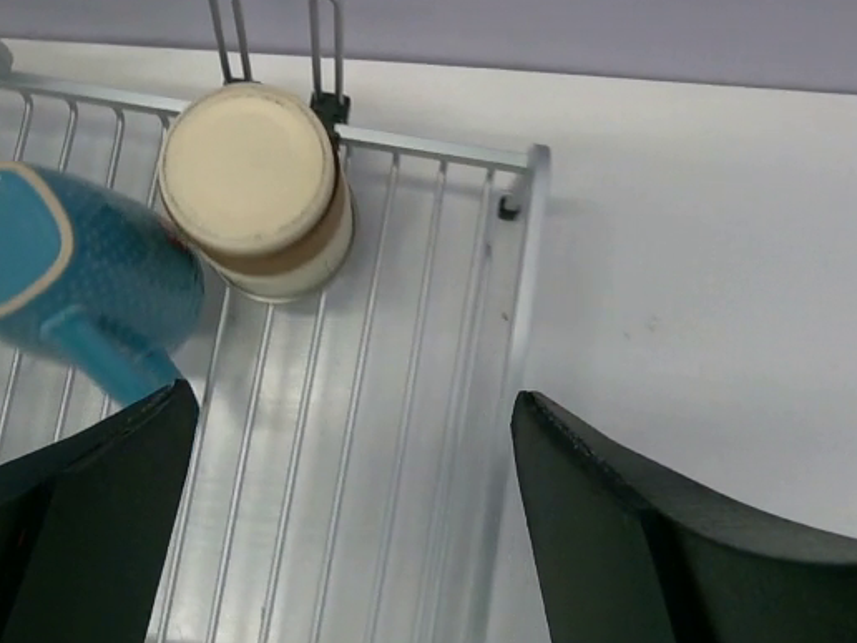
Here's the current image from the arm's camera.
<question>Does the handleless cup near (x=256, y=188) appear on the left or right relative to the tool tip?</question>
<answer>Left</answer>
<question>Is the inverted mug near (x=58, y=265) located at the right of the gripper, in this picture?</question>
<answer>No</answer>
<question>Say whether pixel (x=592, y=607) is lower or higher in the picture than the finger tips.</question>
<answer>Lower</answer>
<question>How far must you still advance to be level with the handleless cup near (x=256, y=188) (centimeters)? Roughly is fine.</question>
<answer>11 cm</answer>
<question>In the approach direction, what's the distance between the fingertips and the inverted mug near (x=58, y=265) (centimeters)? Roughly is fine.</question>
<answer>7 cm</answer>
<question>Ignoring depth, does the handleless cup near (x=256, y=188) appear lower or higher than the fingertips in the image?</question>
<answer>Higher</answer>
